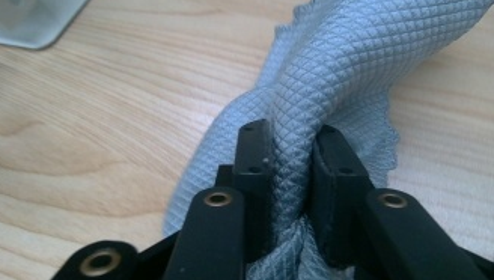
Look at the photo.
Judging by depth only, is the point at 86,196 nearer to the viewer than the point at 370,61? Nope.
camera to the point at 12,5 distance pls 6.8 in.
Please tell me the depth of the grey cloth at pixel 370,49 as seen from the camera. 3.6 in.
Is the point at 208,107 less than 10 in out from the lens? Yep.
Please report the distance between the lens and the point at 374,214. 2.6 in.
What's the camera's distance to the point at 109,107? 6.2 in.
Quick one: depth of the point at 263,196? 3.1 in.
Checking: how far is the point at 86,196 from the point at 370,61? 4.8 in.
